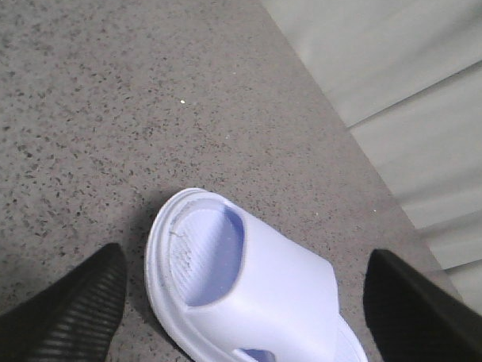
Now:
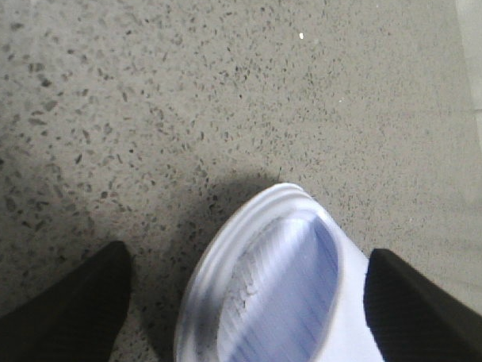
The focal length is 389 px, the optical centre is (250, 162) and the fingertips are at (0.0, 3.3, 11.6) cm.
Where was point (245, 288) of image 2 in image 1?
[185, 253]
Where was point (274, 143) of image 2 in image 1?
[185, 171]
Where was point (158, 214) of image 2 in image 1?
[116, 223]
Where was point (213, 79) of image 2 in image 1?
[129, 137]
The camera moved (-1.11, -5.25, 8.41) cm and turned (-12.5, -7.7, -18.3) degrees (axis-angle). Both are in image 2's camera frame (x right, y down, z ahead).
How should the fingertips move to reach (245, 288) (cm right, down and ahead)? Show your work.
In image 1: (185, 253)
Lens distortion: small
Corrected for the turn = (185, 253) rotated by (12.5, 7.7, 18.3) degrees = (227, 151)
Disparity in y = 151 - 288 = -137 px
Pixels from centre = 151 - 162 = -11 px
Depth = (focal length × move down - pixels from centre × move ahead) / disparity = (389 × (-5.25) - (-11) × 8.41) / (-137) = (-2042.25 - (-92.51)) / (-137) = -1949.74 / (-137) = 14.2 cm
Right of the camera = (x - centre x) × depth / focal length = (245 - 250) × 14.2 / 389 = -0.2 cm
Down from the camera = (y - centre y) × depth / focal length = (288 - 162) × 14.2 / 389 = 4.6 cm
From the fingertips = (right, down, depth) - fingertips = (-0.2, 4.6, 14.2) - (0.0, 3.3, 11.6) = (-0.2, 1.3, 2.6) cm
Would closing now pinch that exact spot? no
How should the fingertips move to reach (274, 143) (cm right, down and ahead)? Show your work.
In image 1: (185, 171)
Lens distortion: small
Corrected for the turn = (185, 171) rotated by (12.5, 7.7, 18.3) degrees = (250, 74)
Disparity in y = 74 - 143 = -69 px
Pixels from centre = 74 - 162 = -88 px
Depth = (focal length × move down - pixels from centre × move ahead) / disparity = (389 × (-5.25) - (-88) × 8.41) / (-69) = (-2042.25 - (-740.08)) / (-69) = -1302.17 / (-69) = 18.9 cm
Right of the camera = (x - centre x) × depth / focal length = (274 - 250) × 18.9 / 389 = 1.2 cm
Down from the camera = (y - centre y) × depth / focal length = (143 - 162) × 18.9 / 389 = -0.9 cm
From the fingertips = (right, down, depth) - fingertips = (1.2, -0.9, 18.9) - (0.0, 3.3, 11.6) = (1.2, -4.2, 7.3) cm
Would closing now pinch that exact spot? no
